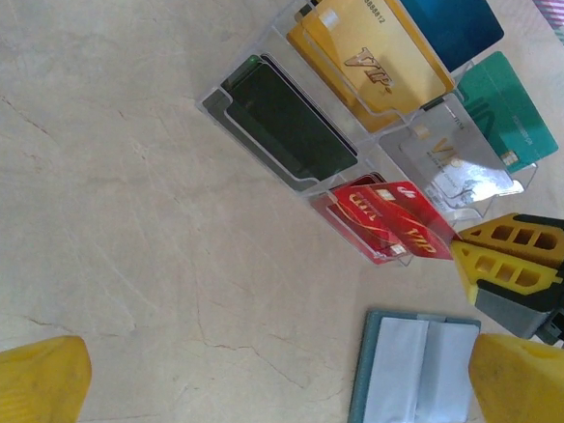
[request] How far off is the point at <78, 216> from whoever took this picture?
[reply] ~0.208 m
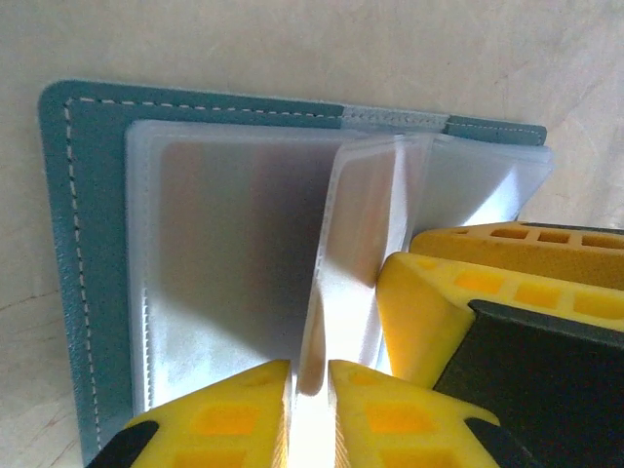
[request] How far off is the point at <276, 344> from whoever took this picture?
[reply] ~0.102 m
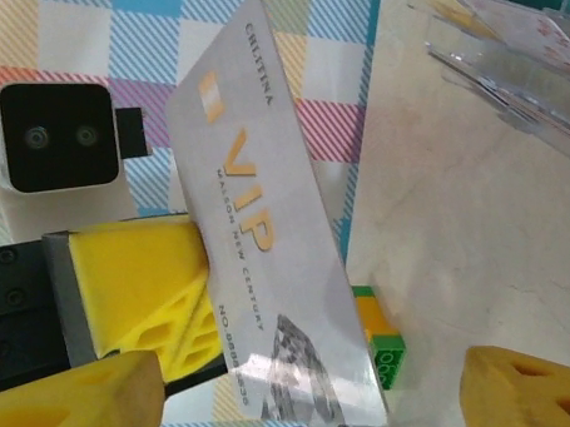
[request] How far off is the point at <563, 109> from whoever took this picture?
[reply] ~0.295 m
